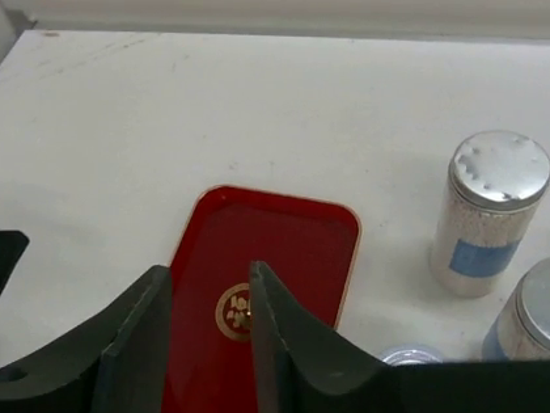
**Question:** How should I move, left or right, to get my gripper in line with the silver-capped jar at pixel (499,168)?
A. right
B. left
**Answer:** A. right

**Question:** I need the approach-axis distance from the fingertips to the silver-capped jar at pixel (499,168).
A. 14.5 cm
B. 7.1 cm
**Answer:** A. 14.5 cm

